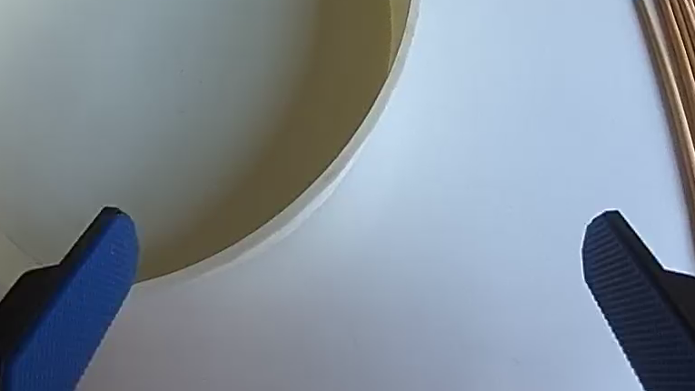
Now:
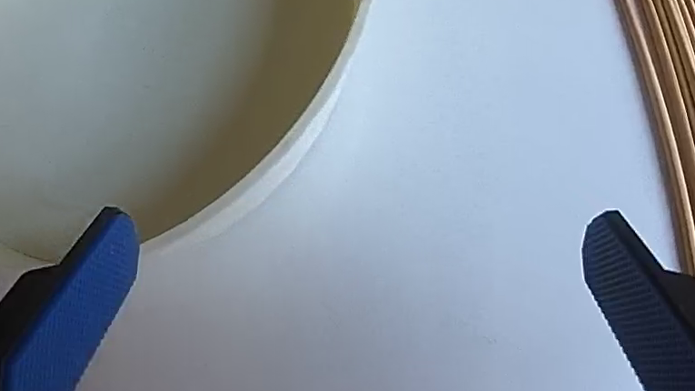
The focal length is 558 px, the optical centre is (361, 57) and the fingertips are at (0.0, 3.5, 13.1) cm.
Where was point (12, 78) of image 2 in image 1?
[46, 95]
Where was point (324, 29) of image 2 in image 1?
[364, 59]
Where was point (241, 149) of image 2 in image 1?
[281, 179]
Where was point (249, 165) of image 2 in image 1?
[291, 195]
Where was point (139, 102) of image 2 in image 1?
[175, 125]
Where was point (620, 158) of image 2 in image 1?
[644, 184]
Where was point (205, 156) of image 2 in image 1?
[241, 181]
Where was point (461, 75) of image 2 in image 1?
[492, 101]
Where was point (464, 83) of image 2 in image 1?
[495, 109]
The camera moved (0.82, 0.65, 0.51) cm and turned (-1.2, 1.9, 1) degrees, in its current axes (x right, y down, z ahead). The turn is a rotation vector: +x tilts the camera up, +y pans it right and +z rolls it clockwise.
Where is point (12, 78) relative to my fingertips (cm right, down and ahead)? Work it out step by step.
Match in image 1: (46, 95)
Lens distortion: too large to triangulate
Estimated depth ≈ 25.7 cm
Right of the camera ≈ -18.7 cm
Down from the camera ≈ 1.1 cm
Offset = (right, down, depth) − fingertips = (-18.7, 1.1, 25.7) − (0.0, 3.5, 13.1) = (-18.7, -2.4, 12.6) cm
Between the fingers? no
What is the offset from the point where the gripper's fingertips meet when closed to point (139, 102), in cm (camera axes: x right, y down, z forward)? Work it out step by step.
Match in image 1: (175, 125)
Lens distortion: too large to triangulate
Estimated depth ≈ 25.0 cm
Right of the camera ≈ -10.6 cm
Down from the camera ≈ 2.1 cm
Offset = (right, down, depth) − fingertips = (-10.6, 2.1, 25.0) − (0.0, 3.5, 13.1) = (-10.6, -1.4, 11.9) cm
Between the fingers? no
